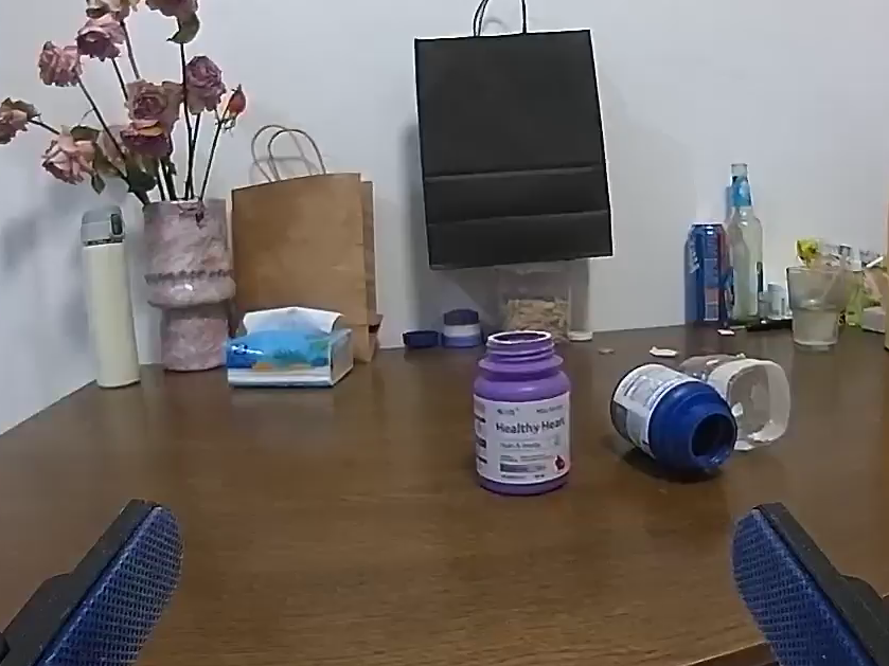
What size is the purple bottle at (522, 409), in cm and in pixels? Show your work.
True size ~ 10.4 cm
Edge pixels: (522, 331), (522, 493)
Apparent size = 493 - 331 = 162 px
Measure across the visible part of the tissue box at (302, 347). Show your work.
True size ~ 15.2 cm
Edge pixels: (227, 347), (352, 347)
Apparent size = 352 - 227 = 125 px
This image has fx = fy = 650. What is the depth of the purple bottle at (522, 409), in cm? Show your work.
Depth = focal length * true size / apparent size = 650 * 10.4 / 162 = 41.7 cm
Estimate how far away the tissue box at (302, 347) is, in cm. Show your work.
Depth = focal length * true size / apparent size = 650 * 15.2 / 125 = 79.0 cm
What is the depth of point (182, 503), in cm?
41.2
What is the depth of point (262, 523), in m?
0.382
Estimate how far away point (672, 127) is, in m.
1.008
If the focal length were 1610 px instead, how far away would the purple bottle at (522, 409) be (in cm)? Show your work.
Depth = focal length * true size / apparent size = 1610 * 10.4 / 162 = 103.4 cm
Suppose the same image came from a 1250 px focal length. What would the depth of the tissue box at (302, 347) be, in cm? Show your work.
Depth = focal length * true size / apparent size = 1250 * 15.2 / 125 = 152.0 cm
